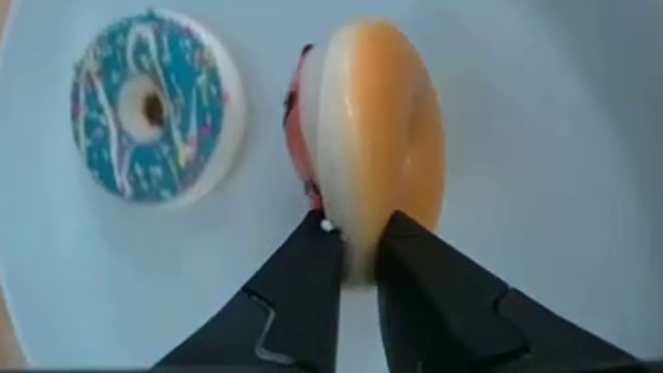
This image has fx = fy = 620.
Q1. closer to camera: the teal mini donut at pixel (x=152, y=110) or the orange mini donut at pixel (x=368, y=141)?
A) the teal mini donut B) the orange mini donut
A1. B) the orange mini donut

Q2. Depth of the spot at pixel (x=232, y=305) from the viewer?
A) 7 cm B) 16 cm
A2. A) 7 cm

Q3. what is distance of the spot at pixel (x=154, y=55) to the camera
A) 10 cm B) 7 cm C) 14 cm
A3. C) 14 cm

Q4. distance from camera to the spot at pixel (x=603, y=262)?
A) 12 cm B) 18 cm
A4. A) 12 cm

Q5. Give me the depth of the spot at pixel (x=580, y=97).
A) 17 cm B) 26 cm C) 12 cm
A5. C) 12 cm

